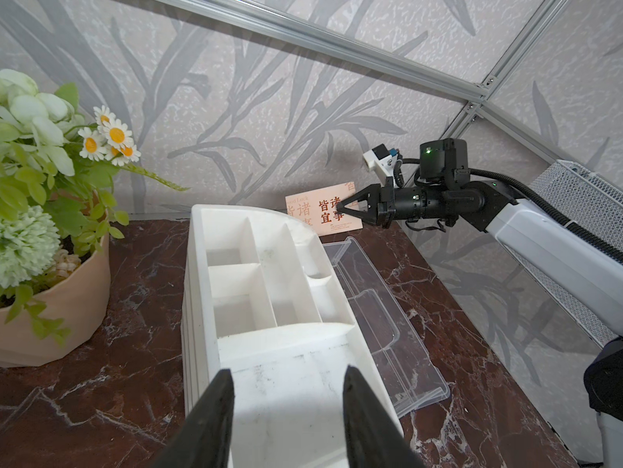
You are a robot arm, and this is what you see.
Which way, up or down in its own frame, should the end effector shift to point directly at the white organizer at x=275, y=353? down
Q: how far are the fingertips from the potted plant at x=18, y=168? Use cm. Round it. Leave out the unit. 21
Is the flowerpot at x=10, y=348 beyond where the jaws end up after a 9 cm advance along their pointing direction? Yep
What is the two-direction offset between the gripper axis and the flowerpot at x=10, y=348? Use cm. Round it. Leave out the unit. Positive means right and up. -30, -14
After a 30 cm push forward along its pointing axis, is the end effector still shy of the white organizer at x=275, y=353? Nope
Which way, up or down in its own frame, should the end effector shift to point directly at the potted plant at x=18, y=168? up
